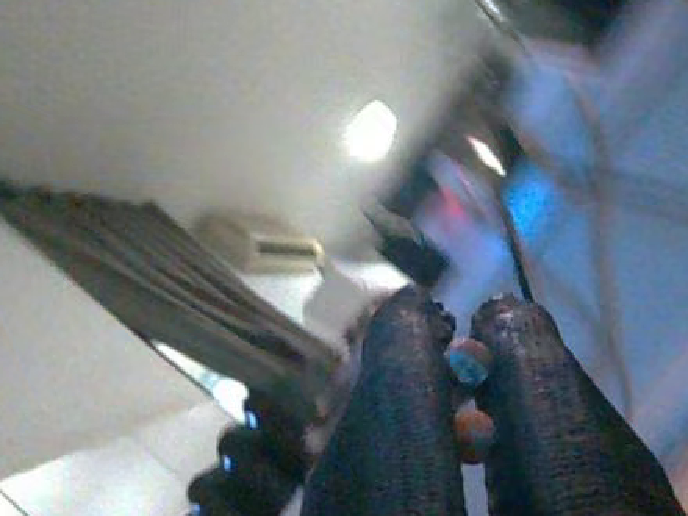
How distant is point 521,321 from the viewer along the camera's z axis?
84 mm

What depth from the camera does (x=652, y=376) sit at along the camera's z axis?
490 millimetres

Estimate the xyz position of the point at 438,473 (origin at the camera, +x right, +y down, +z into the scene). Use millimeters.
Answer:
(9, 21, 61)

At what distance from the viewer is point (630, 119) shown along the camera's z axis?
1.609 ft

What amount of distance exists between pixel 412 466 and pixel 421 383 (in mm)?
12

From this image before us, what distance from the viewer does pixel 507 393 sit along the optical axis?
0.074 meters

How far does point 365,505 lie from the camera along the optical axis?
5.9 centimetres

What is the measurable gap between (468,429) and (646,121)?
1.598 ft

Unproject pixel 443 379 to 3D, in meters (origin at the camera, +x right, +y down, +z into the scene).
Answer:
(0.012, 0.014, 0.073)

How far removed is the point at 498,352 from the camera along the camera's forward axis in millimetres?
82

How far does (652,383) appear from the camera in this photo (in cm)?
49.0

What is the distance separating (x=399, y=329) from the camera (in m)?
0.080

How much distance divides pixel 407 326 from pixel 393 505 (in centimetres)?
2.6

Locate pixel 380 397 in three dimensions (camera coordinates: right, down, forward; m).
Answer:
(0.004, 0.016, 0.069)

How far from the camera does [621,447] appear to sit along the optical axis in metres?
0.062
